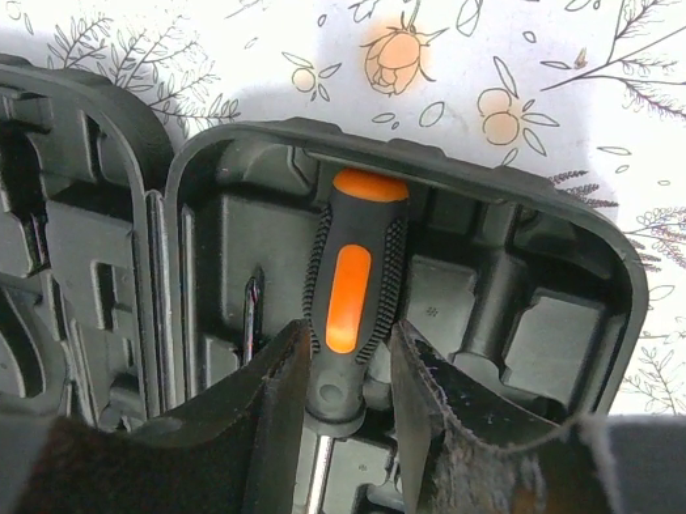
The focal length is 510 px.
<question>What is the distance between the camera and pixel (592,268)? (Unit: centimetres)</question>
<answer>15.3 centimetres</answer>
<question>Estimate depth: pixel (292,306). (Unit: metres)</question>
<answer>0.184 metres</answer>
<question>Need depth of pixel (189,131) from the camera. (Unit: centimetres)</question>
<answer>18.5 centimetres</answer>
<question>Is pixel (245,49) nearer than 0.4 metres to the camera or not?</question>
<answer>yes</answer>
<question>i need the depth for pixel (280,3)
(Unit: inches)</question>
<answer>6.2 inches</answer>
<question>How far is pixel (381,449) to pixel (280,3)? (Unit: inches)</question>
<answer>6.2 inches</answer>
